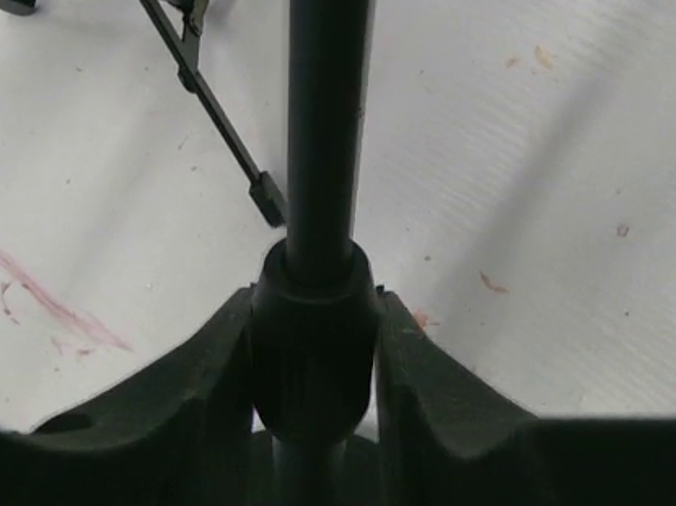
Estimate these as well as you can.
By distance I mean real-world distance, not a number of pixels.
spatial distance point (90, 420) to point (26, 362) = 0.247 m
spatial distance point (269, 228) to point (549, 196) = 0.113 m
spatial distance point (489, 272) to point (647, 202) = 0.063 m
